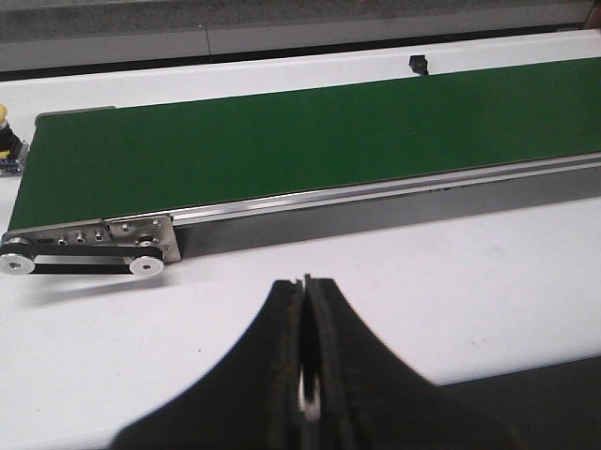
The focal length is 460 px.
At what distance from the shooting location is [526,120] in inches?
18.41

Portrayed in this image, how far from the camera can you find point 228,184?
1.341ft

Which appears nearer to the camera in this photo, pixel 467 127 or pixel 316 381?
pixel 316 381

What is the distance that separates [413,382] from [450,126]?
0.426 m

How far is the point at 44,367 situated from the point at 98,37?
1.400ft

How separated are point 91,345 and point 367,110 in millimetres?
338

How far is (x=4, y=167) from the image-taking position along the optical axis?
498mm

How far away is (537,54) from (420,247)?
0.416m

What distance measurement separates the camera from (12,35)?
0.585m

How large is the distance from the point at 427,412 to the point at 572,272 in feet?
1.432

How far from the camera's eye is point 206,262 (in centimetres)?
43.5

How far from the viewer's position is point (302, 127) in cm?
46.3

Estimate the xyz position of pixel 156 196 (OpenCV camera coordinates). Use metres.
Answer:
(-0.125, -0.007, 0.399)

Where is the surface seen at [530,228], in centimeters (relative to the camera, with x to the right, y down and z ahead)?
(23.0, 2.4, 46.5)

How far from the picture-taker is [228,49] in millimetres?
655

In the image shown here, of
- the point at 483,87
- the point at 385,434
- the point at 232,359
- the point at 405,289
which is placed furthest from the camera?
the point at 483,87

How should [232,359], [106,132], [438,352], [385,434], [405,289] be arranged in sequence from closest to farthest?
[385,434] → [232,359] → [438,352] → [405,289] → [106,132]

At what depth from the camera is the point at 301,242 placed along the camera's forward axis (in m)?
0.454

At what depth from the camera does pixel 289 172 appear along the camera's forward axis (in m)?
0.419

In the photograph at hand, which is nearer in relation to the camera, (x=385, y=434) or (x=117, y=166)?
(x=385, y=434)

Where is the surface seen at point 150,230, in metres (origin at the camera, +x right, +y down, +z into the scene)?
(-0.129, 0.022, 0.396)

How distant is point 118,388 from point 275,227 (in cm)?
19.7
